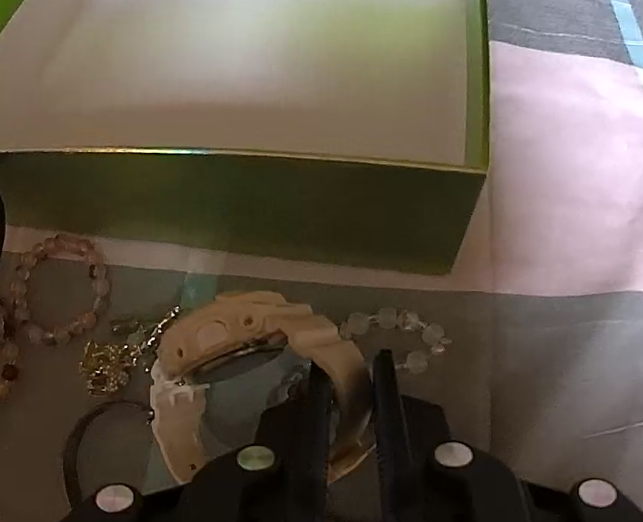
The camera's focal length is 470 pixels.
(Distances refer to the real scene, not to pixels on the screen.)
As the crow flies, point (66, 330) to point (142, 44) is 0.168 m.
The distance from point (428, 268) to point (593, 352) is 0.073 m.
Point (142, 44) is at a depth of 0.243 m.
